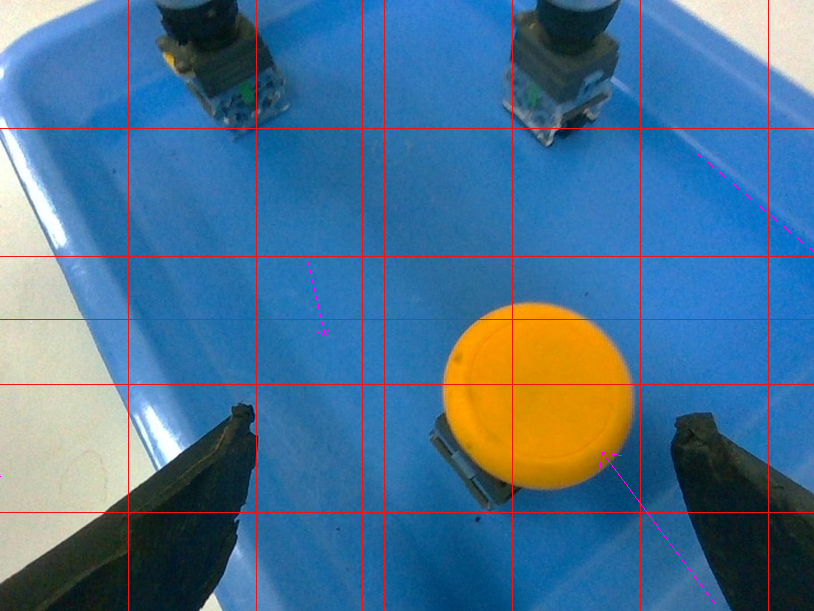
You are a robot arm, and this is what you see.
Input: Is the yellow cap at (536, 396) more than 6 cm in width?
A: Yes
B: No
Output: B: No
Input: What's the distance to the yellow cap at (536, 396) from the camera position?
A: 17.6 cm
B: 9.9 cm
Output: B: 9.9 cm
